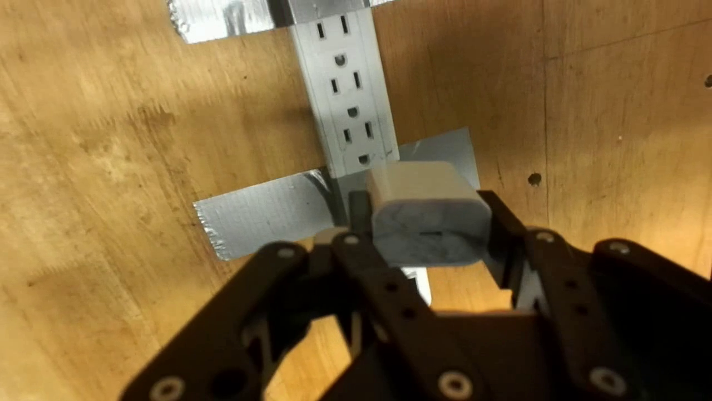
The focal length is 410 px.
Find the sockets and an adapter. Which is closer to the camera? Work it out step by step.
Sockets: at (353, 112), depth ≈ 23.8 cm
Adapter: at (429, 206), depth ≈ 14.6 cm
Depths: 14.6 < 23.8
Closer to the camera: adapter
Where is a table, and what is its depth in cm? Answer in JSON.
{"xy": [166, 111], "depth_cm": 24.6}
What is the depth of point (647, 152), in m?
0.31
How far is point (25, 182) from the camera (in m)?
0.25
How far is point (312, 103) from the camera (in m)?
0.23
